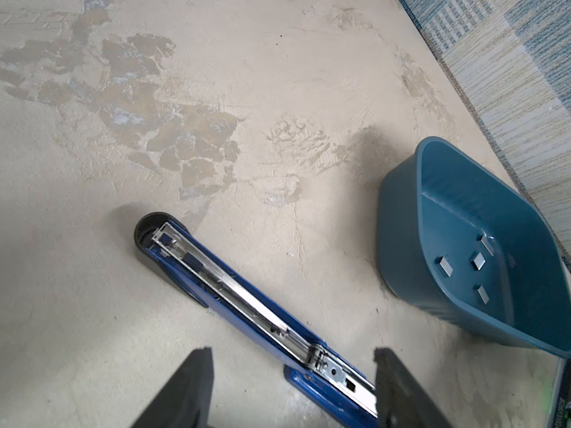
Input: Tell me how far into the scene point column 127, row 422 sits, measured from the camera. No need to be exact.
Output: 18 cm
Input: Tell me the distance between the camera and point column 437, row 419. No need to be exact.
Output: 6 cm
Input: Point column 430, row 59 or point column 428, row 284: which one is nearer the camera?
Output: point column 428, row 284
